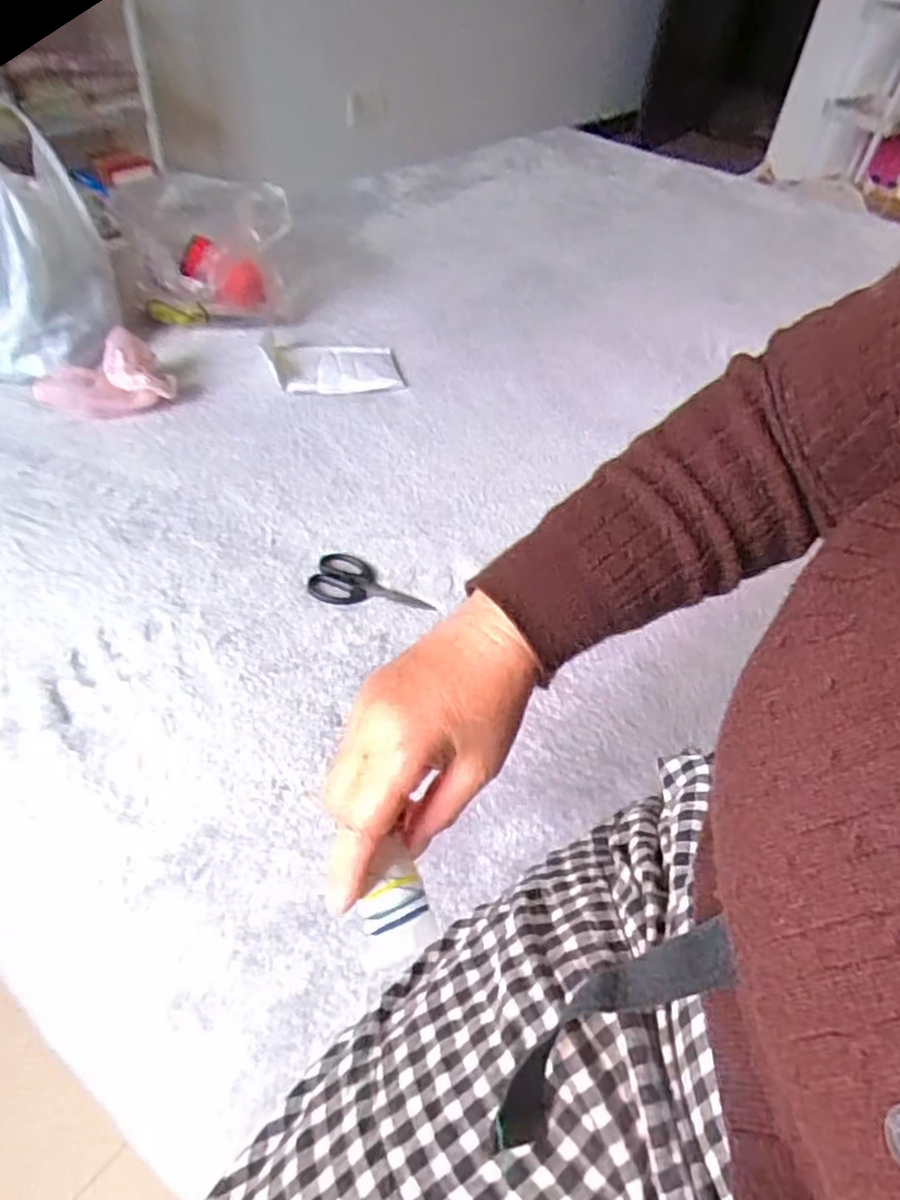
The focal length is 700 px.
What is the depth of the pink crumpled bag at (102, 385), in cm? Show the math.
Edge pixels: (42, 404), (139, 338)
Real size ~ 13.2 cm
Size in pixels = sqrt((139 - 42)**2 + (404 - 338)**2) = 117 px
Distance from the camera = focal length * real size / size in pixels = 700 * 13.2 / 117 = 79.0 cm
